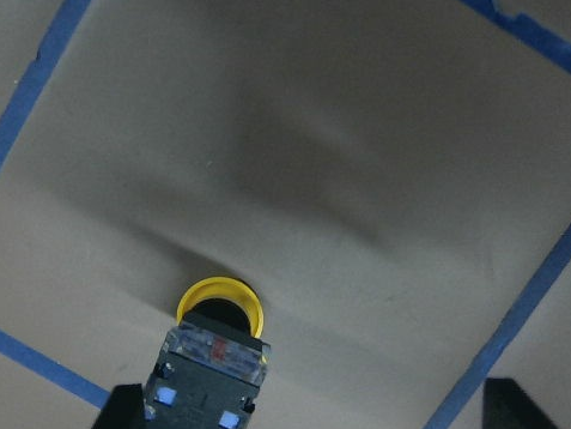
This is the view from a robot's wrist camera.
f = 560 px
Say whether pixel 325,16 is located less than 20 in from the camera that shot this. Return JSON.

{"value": true}

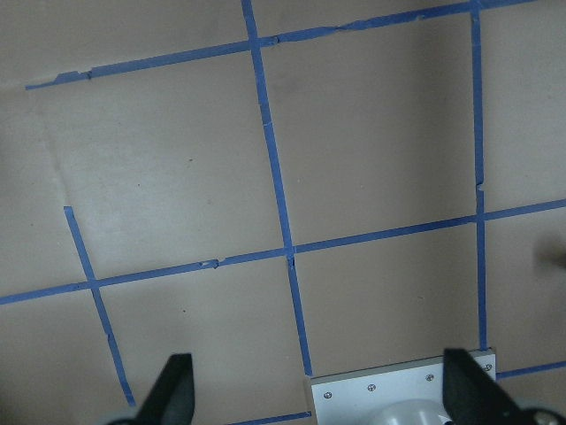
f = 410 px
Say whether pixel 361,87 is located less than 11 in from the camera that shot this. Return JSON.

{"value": false}

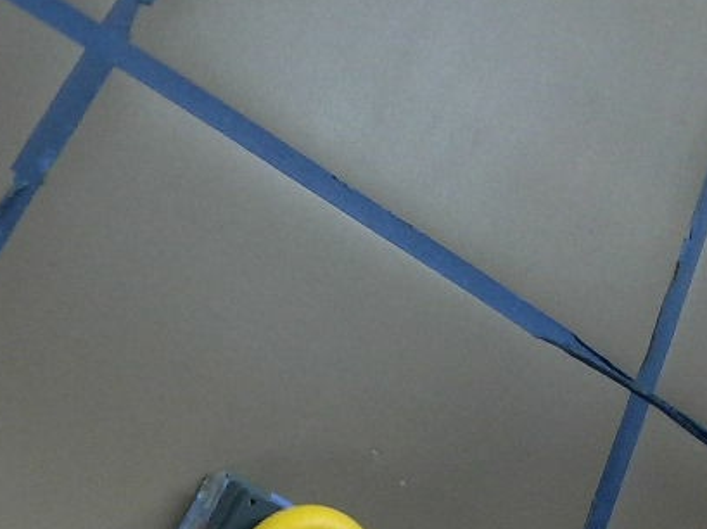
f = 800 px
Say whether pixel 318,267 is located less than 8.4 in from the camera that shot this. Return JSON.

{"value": false}

